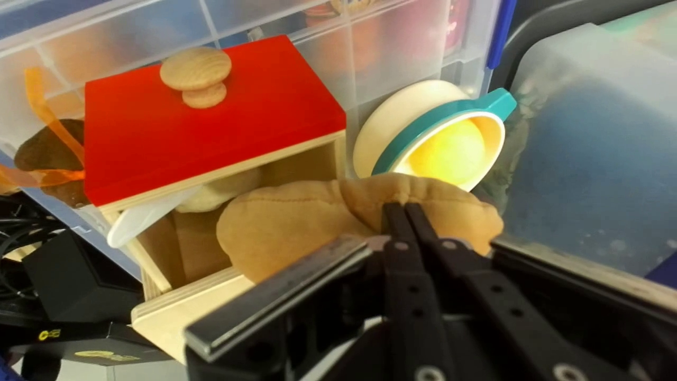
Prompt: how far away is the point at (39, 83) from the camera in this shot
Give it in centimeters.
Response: ~20.5 cm.

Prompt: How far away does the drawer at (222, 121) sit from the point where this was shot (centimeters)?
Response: ~18.1 cm.

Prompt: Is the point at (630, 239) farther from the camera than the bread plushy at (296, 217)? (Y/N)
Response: Y.

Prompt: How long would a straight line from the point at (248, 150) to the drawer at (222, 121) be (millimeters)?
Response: ~21 mm.

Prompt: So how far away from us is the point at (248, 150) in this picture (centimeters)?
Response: ~17.2 cm.

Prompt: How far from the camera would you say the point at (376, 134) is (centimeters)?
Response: ~31.7 cm.

